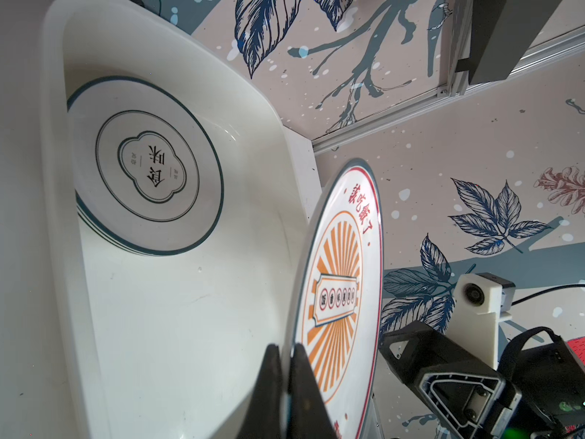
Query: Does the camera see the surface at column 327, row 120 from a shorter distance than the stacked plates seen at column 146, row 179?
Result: No
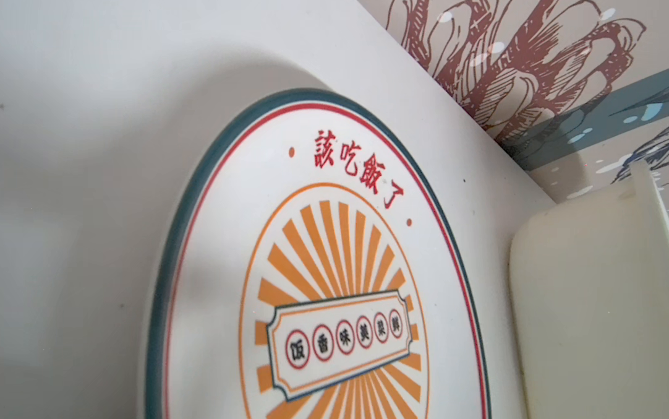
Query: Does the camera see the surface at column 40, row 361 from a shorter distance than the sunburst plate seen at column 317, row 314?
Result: Yes
